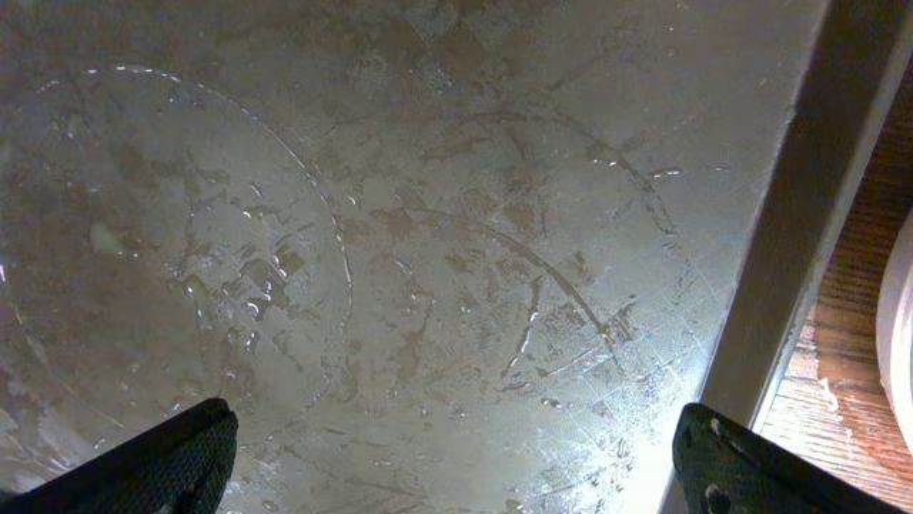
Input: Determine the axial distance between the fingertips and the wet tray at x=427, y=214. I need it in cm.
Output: ~7.3cm.
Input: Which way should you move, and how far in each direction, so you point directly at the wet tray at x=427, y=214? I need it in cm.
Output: Left: 0.9cm; up: 2.0cm.
